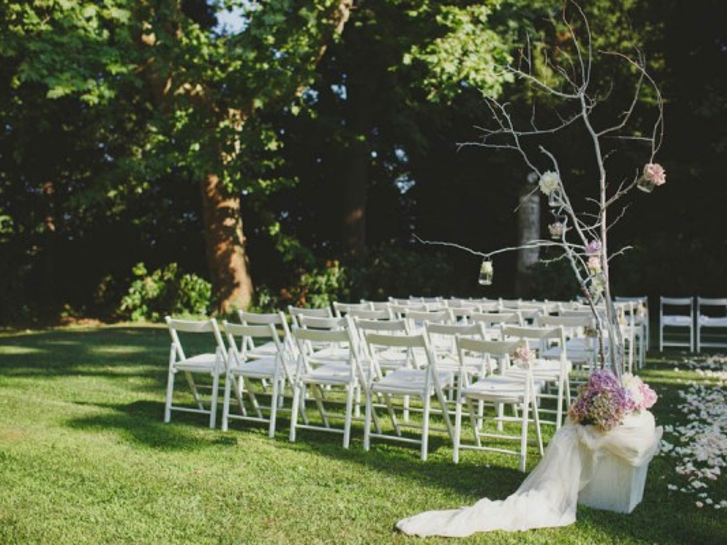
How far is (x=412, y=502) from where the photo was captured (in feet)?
14.9

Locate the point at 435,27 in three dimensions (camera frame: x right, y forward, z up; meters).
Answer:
(1.38, 14.88, 4.67)

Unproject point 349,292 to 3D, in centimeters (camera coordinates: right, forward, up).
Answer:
(-29, 1649, -42)

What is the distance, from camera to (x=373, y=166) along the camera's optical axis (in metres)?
20.9

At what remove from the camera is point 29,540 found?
382 cm

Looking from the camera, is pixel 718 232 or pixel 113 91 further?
pixel 718 232

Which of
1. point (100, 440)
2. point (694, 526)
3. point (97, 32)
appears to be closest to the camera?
point (694, 526)

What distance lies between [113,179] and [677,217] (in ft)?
41.9

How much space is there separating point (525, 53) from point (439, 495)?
15.0 metres

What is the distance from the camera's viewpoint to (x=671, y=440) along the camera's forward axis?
20.2 ft

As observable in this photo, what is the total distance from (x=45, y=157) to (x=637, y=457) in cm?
1625

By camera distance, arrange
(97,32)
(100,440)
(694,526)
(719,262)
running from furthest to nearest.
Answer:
1. (719,262)
2. (97,32)
3. (100,440)
4. (694,526)

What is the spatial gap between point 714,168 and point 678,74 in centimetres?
245

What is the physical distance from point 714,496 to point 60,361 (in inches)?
301

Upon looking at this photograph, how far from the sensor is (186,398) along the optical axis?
7634 mm

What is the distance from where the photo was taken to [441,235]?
68.7ft

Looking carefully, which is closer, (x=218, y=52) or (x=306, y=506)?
(x=306, y=506)

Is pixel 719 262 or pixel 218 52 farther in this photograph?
pixel 719 262

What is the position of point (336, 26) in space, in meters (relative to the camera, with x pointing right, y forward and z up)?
(-0.51, 14.54, 4.59)

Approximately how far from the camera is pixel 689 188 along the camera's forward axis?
59.4ft

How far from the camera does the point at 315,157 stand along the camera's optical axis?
64.9 ft

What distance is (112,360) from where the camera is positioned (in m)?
9.95

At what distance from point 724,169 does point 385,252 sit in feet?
25.6
